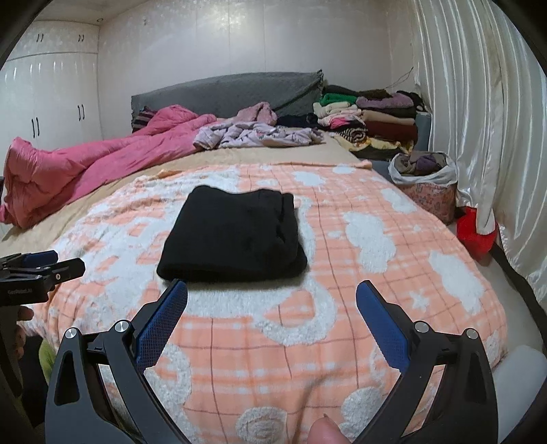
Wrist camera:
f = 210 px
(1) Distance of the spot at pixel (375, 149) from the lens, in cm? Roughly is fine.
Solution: 148 cm
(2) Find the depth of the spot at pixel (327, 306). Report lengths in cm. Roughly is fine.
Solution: 23 cm
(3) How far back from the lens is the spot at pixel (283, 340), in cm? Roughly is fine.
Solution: 20 cm
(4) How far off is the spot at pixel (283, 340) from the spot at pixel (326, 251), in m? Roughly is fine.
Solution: 0.16 m
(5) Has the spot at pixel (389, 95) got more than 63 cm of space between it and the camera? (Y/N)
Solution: Y
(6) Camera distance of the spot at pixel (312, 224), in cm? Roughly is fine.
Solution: 39 cm
